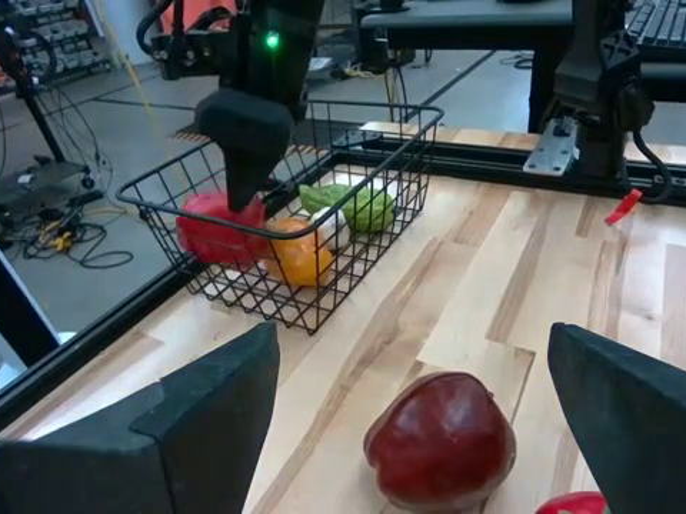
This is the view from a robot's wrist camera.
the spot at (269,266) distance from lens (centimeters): 46.4
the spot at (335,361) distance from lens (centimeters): 38.9
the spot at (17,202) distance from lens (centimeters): 281.5
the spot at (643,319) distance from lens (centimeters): 37.2
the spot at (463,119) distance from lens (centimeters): 302.3
